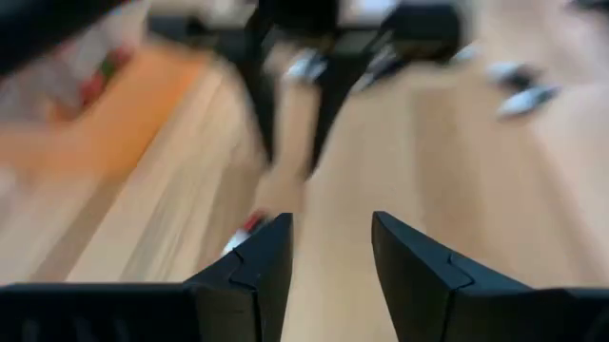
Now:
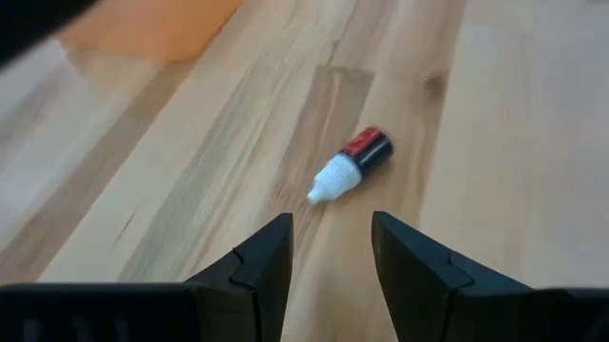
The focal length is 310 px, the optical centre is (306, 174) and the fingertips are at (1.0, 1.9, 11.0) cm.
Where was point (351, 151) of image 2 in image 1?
[245, 229]
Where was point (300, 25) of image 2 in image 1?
[209, 137]
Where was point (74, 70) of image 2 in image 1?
[24, 194]
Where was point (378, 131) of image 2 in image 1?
[264, 212]
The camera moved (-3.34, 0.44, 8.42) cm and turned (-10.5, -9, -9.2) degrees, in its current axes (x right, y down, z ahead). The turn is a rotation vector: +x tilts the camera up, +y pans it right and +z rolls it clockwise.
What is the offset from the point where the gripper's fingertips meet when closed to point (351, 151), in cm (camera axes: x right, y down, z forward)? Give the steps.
In image 1: (245, 229)
Lens distortion: small
Corrected for the turn = (245, 229) rotated by (10.5, 9, 9.2) degrees = (292, 165)
Disparity in x = 292 − 351 = -59 px
Pixels from centre = 292 − 306 = -14 px
Depth = (focal length × move right − pixels from centre × move ahead) ÷ disparity = (310 × (-3.34) − (-14) × 8.42) ÷ (-59) = (-1035.4 − (-117.88)) ÷ (-59) = -917.52 ÷ (-59) = 15.6 cm
Right of the camera = (x − centre x) × depth ÷ focal length = (351 − 306) × 15.6 ÷ 310 = 2.3 cm
Down from the camera = (y − centre y) × depth ÷ focal length = (151 − 174) × 15.6 ÷ 310 = -1.2 cm
From the fingertips = (right, down, depth) − fingertips = (2.3, -1.2, 15.6) − (1.0, 1.9, 11.0) = (1.3, -3.1, 4.6) cm
Would the fingertips close on that exact spot? no
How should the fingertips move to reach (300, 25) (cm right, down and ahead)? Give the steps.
In image 1: (209, 137)
Lens distortion: small
Corrected for the turn = (209, 137) rotated by (10.5, 9, 9.2) degrees = (269, 68)
Disparity in y = 68 − 25 = 43 px
Pixels from centre = 68 − 174 = -106 px
Depth = (focal length × move down − pixels from centre × move ahead) ÷ disparity = (310 × 0.44 − (-106) × 8.42) ÷ 43 = (136.4 − (-892.52)) ÷ 43 = 1028.92 ÷ 43 = 23.9 cm
Right of the camera ≈ -0.5 cm
Down from the camera ≈ -11.7 cm
From the fingertips = (right, down, depth) − fingertips = (-0.5, -11.7, 23.9) − (1.0, 1.9, 11.0) = (-1.5, -13.6, 12.9) cm
Would the fingertips close on that exact spot? no
